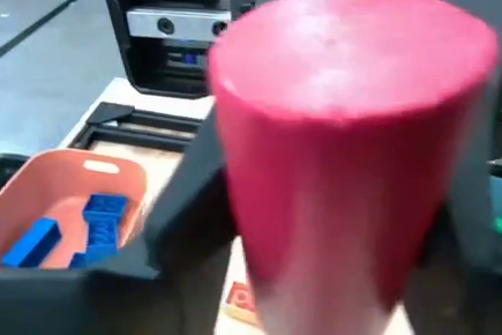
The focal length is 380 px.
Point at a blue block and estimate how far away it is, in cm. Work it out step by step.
Position in the image: (29, 250)
Endpoints: (21, 237), (44, 258)
Size in pixels = sqrt((44 - 21)**2 + (258 - 237)**2) = 31 px
Physical size ~ 3.5 cm
Distance = focal length * physical size / size in pixels = 380 * 3.5 / 31 = 42.9 cm
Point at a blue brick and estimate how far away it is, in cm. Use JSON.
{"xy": [106, 225], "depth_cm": 45.0}
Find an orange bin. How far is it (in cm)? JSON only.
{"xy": [68, 173], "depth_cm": 48.2}
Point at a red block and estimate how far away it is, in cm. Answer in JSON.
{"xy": [352, 68], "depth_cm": 5.4}
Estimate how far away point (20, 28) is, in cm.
260.7
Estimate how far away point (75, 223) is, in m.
0.47
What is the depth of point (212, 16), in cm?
12.6
